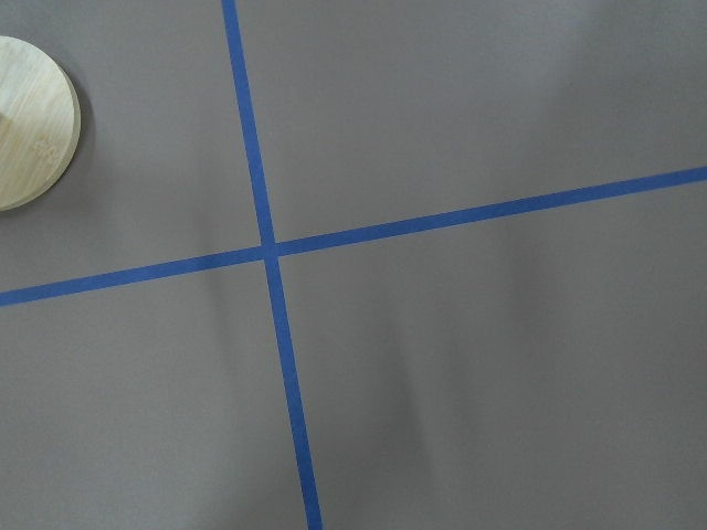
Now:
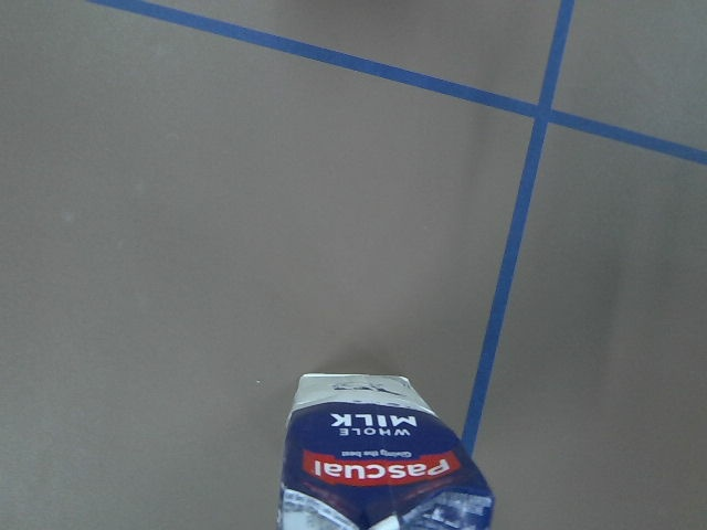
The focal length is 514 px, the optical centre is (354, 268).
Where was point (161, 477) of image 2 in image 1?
out of view
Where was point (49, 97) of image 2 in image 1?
out of view
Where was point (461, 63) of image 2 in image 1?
[172, 239]
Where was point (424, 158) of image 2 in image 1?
[175, 345]
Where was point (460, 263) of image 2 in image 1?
[249, 429]
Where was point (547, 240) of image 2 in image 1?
[323, 370]
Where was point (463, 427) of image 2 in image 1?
out of view
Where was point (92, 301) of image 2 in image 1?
out of view
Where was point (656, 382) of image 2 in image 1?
[486, 460]
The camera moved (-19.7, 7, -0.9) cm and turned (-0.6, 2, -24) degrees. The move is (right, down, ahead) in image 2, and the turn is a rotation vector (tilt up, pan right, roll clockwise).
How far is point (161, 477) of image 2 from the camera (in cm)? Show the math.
Match in image 1: out of view, so can't triangulate
Depth ≈ 34.0 cm
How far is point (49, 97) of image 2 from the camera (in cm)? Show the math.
Match in image 1: out of view, so can't triangulate
Depth ≈ 34.7 cm
